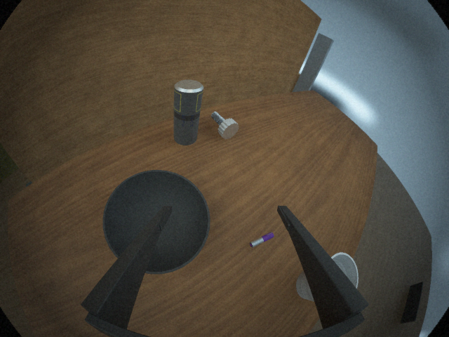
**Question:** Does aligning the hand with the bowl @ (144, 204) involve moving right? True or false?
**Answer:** False

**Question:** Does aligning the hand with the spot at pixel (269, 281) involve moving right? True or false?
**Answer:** True

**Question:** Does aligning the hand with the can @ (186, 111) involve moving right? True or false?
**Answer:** False

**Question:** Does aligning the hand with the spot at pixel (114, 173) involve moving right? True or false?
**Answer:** False

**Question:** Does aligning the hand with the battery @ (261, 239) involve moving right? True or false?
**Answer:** True

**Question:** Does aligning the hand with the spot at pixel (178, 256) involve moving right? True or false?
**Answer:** False

